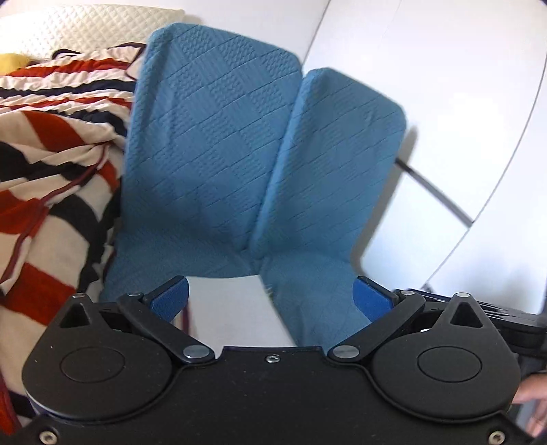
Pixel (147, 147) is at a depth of 50.0 cm.
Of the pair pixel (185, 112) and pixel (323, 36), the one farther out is pixel (323, 36).
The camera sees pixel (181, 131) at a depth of 50.9 cm.
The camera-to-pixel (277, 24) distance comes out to 131.0 cm.
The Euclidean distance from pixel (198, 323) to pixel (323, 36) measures 160.7 cm.
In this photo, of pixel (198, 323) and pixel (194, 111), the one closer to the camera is pixel (198, 323).
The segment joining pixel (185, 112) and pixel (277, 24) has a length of 132.0 cm.
